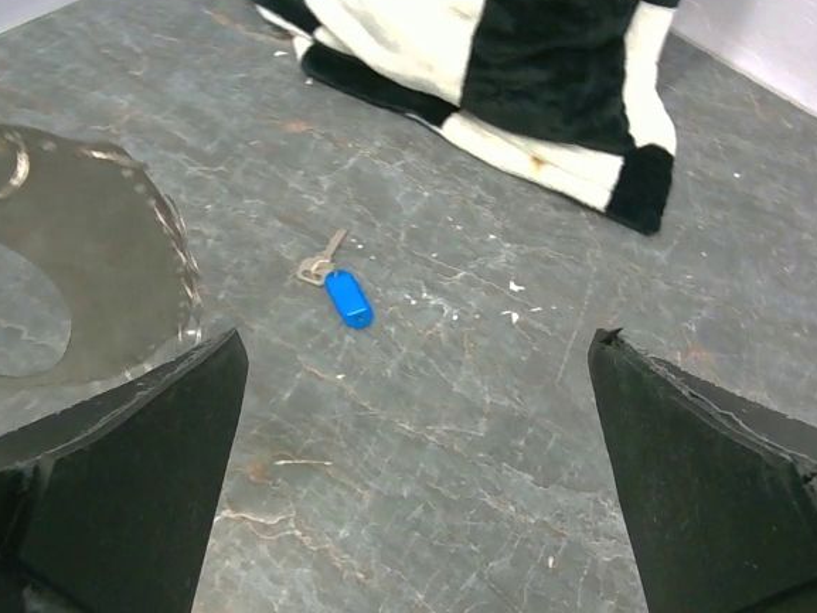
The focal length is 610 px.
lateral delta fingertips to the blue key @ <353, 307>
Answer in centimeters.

4.6 cm left.

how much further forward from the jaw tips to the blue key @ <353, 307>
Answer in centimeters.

16.7 cm.

